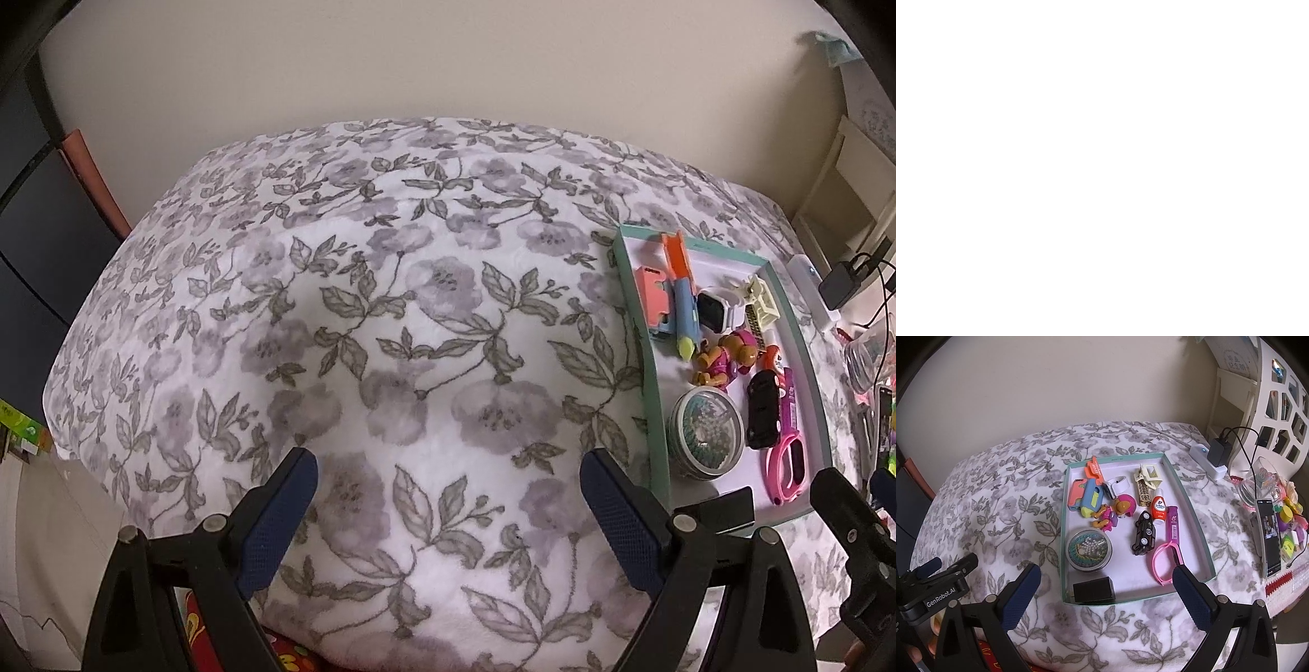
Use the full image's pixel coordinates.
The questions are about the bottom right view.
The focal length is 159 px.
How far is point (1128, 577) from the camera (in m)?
0.230
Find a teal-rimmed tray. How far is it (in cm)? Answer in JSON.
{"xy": [1203, 540], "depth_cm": 22.2}
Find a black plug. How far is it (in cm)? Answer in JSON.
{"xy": [1209, 456], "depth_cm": 30.7}
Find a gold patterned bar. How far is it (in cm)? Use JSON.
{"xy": [1144, 492], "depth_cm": 29.4}
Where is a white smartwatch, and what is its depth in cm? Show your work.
Pixel: (1118, 486)
Edge pixels: (1109, 490), (1128, 481)
Size in the image = √((1128 − 1109)² + (490 − 481)²) = 21 px
True size ≈ 3.8 cm
Distance = focal length × true size / size in the image = 159 × 3.8 / 21 = 28.8 cm
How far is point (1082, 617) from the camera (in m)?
0.203
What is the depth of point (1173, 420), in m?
0.491
